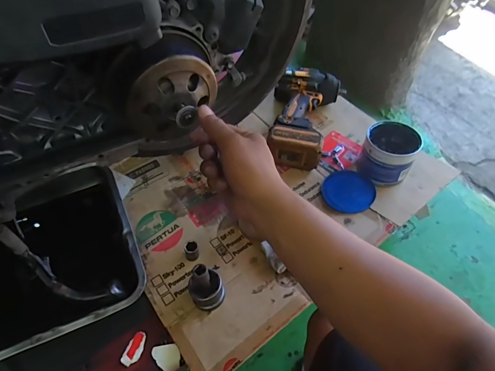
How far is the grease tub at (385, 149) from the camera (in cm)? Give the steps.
Edge pixels: (408, 125), (375, 184)
True size across the view: about 13.8 cm
Apparent size = sqrt((408 - 375)^2 + (184 - 125)^2) = 68 px
Focal length: about 320 px
Depth = focal length * true size / apparent size = 320 * 13.8 / 68 = 64.9 cm
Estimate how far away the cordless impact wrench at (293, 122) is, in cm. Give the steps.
Edge pixels: (317, 69), (280, 166)
True size across the view: about 23.7 cm
Apparent size = sqrt((317 - 280)^2 + (166 - 69)^2) = 104 px
Depth = focal length * true size / apparent size = 320 * 23.7 / 104 = 72.9 cm
